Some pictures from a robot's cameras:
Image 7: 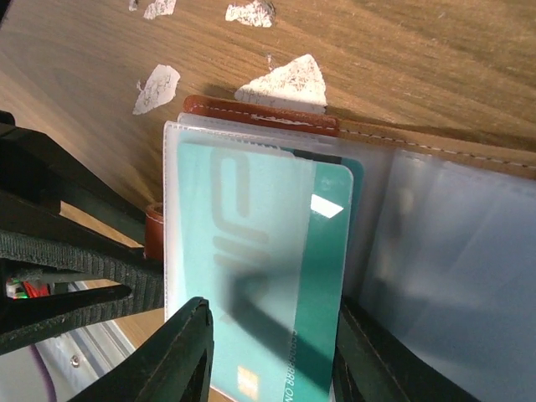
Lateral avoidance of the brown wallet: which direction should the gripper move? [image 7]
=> Left.
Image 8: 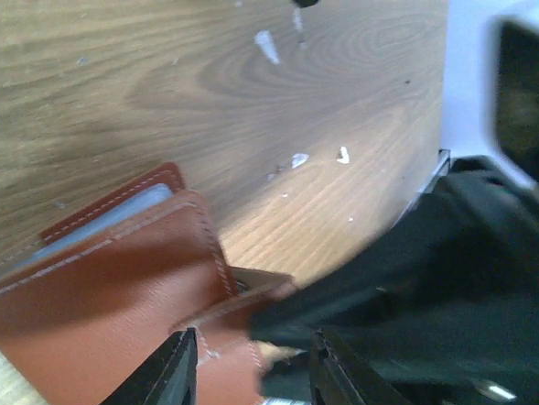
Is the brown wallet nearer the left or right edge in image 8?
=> Left.
